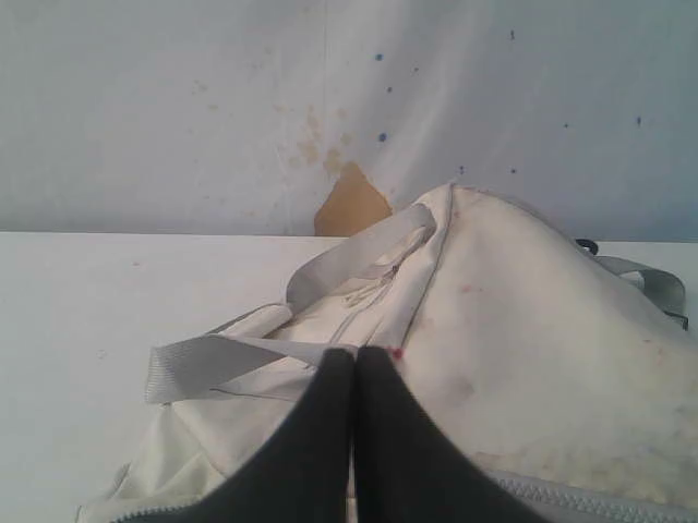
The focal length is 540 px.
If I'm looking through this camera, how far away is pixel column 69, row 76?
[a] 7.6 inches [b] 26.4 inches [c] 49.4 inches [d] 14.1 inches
[b] 26.4 inches
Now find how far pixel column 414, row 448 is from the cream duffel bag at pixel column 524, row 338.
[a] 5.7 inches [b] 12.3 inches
[b] 12.3 inches
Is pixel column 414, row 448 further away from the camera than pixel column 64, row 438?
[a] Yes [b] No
[b] No
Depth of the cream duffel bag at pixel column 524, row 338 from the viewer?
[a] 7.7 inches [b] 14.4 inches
[b] 14.4 inches
